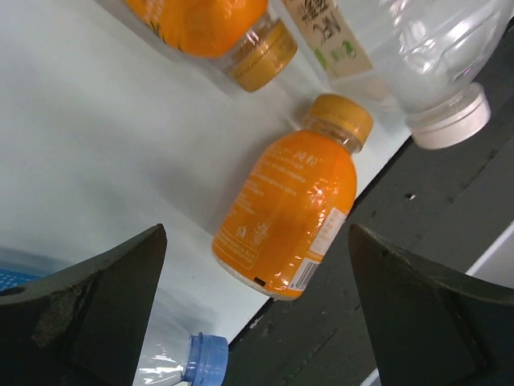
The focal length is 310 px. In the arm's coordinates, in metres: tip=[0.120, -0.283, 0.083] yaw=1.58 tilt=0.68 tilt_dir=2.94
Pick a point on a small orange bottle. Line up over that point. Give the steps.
Small orange bottle: pixel (289, 212)
Spot straight below the gripper: (250, 220)
Error right in the picture ≈ 0.020 m
Error up in the picture ≈ 0.005 m
Picture right, in the arm's axes = (cos(yaw), sin(yaw)) = (cos(1.58), sin(1.58)) = (-0.009, 1.000)
Picture up, in the arm's axes = (-sin(yaw), cos(yaw)) = (-1.000, -0.009)
Move = error right × picture right + error up × picture up = 0.020 × (-0.009, 1.000) + 0.005 × (-1.000, -0.009) = (-0.005, 0.020) m
Target = tip + move = (0.120, -0.283) + (-0.005, 0.020) = (0.115, -0.263) m
Distance to move = √((-0.005)² + 0.020²) = 0.021 m
Lined up already (within 0.02 m)? 0.021 ≥ 0.02, so no
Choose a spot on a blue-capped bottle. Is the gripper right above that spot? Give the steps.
Blue-capped bottle: pixel (197, 364)
Spot straight below the gripper: (250, 220)
Error right in the picture ≈ -0.034 m
Error up in the picture ≈ -0.100 m
Picture right, in the arm's axes = (cos(yaw), sin(yaw)) = (cos(1.58), sin(1.58)) = (-0.009, 1.000)
Picture up, in the arm's axes = (-sin(yaw), cos(yaw)) = (-1.000, -0.009)
Move = error right × picture right + error up × picture up = -0.034 × (-0.009, 1.000) + (-0.100) × (-1.000, -0.009) = (0.100, -0.033) m
Target = tip + move = (0.120, -0.283) + (0.100, -0.033) = (0.220, -0.316) m
Distance to move = √(0.100² + (-0.033)²) = 0.105 m
Lined up (within 0.02 m)? 0.105 ≥ 0.02, so no
